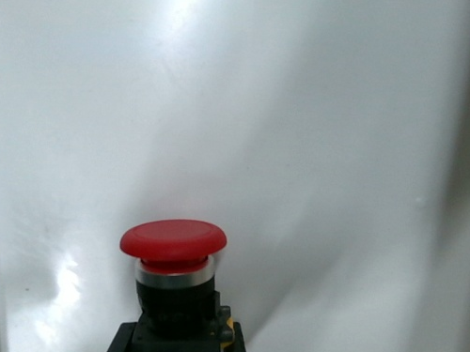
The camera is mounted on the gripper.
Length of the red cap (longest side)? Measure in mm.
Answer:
39 mm.
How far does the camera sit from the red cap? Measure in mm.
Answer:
131 mm.
